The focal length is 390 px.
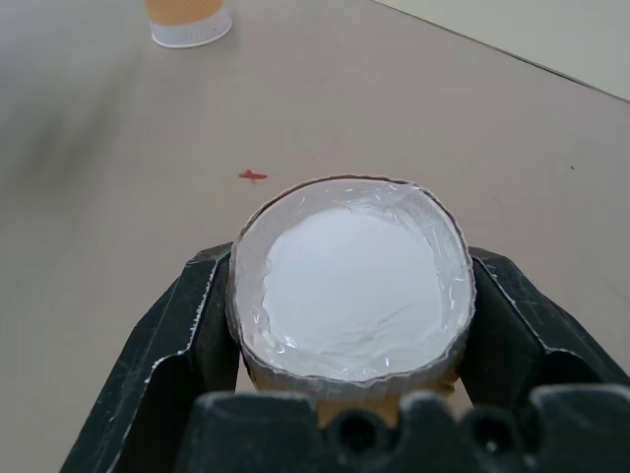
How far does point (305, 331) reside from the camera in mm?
70

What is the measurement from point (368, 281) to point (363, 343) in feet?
0.042

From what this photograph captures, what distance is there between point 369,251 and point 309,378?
0.094 ft

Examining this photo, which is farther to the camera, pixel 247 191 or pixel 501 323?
pixel 247 191

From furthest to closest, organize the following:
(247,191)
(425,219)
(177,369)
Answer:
1. (247,191)
2. (425,219)
3. (177,369)

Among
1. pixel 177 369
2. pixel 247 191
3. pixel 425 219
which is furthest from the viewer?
pixel 247 191

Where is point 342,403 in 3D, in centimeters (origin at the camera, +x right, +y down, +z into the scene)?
(0.5, 2.8, 6.4)

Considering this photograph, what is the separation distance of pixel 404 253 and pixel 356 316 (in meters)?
0.017

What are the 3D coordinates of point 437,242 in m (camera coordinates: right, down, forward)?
(0.026, 0.002, 0.080)

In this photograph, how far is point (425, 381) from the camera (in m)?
0.065

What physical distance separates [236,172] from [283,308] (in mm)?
172

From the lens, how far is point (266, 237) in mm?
84

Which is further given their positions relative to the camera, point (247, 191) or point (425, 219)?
point (247, 191)

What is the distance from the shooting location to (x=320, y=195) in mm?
90

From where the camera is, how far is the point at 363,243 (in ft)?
0.269

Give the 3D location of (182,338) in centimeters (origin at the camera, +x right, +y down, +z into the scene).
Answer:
(-2.0, 1.7, 6.2)

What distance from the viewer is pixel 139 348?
0.201 ft

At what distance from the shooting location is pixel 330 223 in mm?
86

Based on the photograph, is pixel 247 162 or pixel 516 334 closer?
pixel 516 334

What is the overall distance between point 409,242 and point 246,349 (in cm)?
3.9

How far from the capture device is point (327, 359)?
66 mm

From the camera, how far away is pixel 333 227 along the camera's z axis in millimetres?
85
